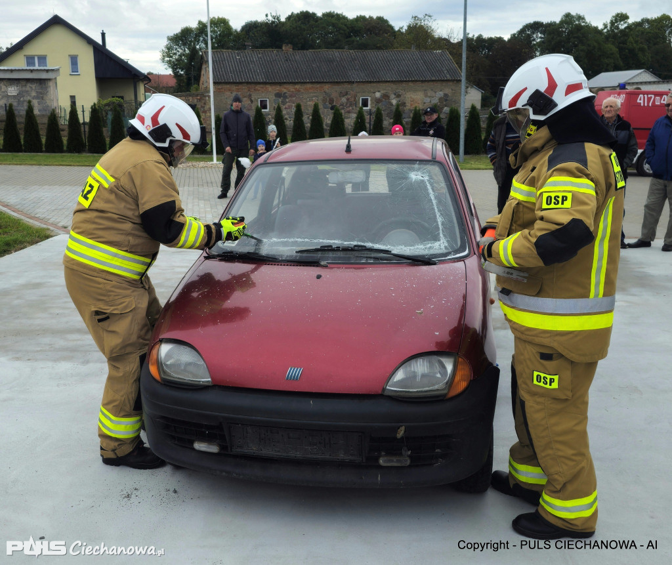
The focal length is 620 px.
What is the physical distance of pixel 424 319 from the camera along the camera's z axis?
107 inches

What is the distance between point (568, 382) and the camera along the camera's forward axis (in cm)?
247

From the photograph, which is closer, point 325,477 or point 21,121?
point 325,477

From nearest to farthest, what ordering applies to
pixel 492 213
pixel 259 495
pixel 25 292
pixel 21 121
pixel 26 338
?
1. pixel 259 495
2. pixel 26 338
3. pixel 25 292
4. pixel 492 213
5. pixel 21 121

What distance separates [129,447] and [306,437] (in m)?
1.21

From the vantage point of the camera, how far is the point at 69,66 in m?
46.0

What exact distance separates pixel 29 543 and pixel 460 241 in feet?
8.23

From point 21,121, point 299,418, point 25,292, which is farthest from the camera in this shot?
point 21,121

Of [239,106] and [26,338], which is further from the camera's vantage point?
[239,106]

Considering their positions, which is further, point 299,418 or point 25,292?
point 25,292

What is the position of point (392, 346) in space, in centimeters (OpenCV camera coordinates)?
(23, 26, 257)

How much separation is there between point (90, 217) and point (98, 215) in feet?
0.15

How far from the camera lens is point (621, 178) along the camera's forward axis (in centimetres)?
246

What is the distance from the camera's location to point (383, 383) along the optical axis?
8.11ft

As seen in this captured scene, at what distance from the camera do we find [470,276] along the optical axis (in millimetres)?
3104

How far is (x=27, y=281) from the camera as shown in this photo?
667 centimetres

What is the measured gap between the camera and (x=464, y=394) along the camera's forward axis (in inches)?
100

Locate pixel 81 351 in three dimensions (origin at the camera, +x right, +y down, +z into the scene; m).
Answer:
(-1.95, 0.53, 4.74)

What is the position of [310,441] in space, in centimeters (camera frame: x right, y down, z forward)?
(-10, 64, 251)

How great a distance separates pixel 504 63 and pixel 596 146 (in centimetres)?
8271

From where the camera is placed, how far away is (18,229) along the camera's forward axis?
9.21 m

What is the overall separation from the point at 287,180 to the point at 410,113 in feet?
132

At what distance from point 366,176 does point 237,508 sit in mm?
2055
